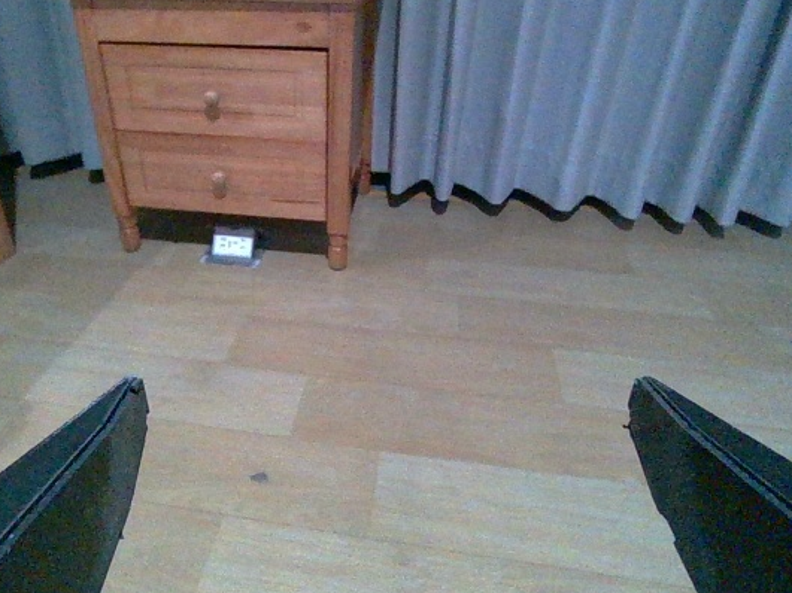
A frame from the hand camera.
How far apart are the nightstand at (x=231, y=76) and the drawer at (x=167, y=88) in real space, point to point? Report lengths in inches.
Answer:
around 4.3 in
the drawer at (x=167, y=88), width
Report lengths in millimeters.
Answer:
around 134 mm
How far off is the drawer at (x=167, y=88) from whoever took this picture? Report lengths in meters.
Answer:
around 0.945 m
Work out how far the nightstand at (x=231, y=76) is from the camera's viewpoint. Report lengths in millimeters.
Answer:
around 920 mm
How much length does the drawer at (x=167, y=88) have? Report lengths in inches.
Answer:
around 14.0 in
